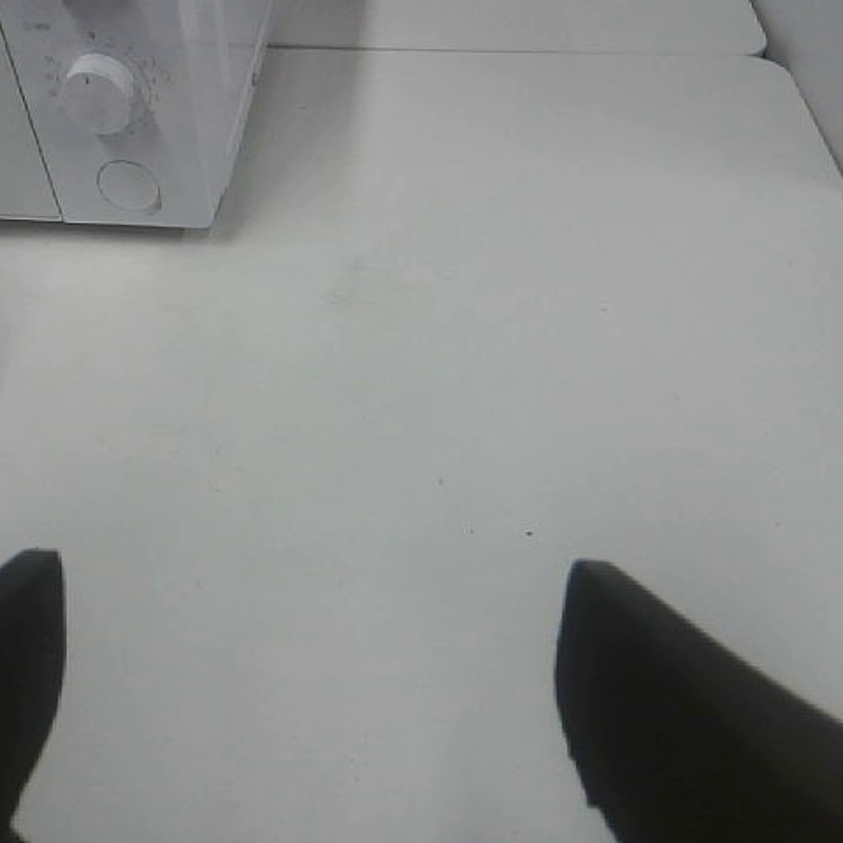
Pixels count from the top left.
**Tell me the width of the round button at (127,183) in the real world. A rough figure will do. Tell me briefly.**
A grasp on the round button at (127,183) requires a jaw opening of about 4 cm.

